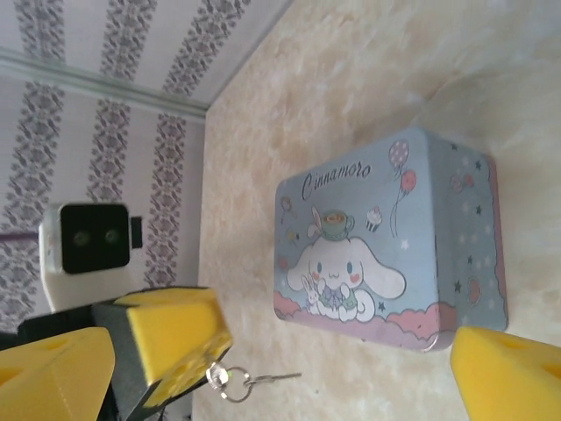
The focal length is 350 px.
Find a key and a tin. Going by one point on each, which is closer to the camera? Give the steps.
Key: at (273, 379), depth ≈ 44.2 cm
Tin: at (395, 238), depth ≈ 20.6 cm
Comparison: 20.6 < 44.2
Closer to the camera: tin
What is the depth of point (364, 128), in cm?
35.0
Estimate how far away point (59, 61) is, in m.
0.715
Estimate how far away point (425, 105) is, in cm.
28.7
